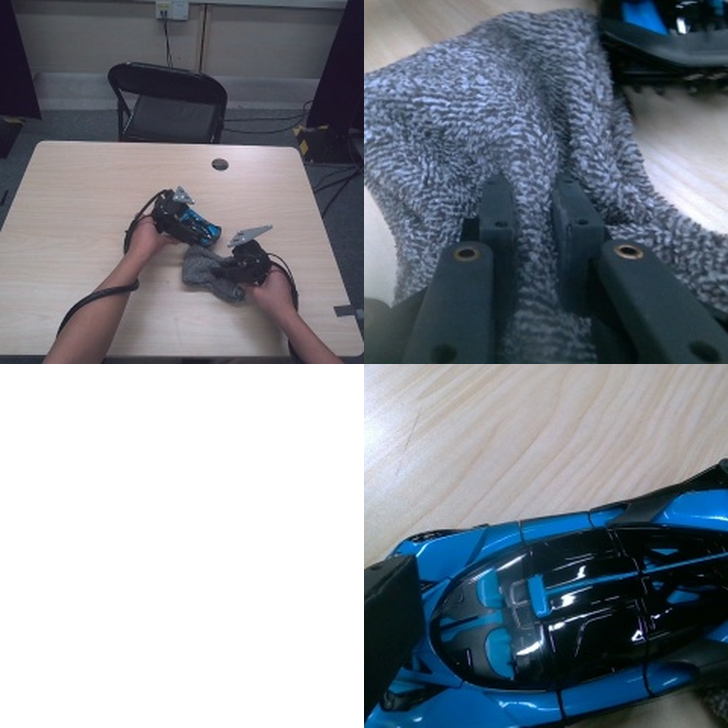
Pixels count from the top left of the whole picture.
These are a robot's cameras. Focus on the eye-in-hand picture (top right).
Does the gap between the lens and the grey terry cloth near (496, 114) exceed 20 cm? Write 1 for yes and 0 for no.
0

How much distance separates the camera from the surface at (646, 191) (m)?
0.098 m

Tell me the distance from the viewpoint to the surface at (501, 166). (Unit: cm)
9.7 cm

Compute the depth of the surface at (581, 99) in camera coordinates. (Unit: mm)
101 mm

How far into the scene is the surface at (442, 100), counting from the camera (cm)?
10.5 cm

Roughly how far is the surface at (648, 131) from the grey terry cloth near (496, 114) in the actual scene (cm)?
5.9 cm

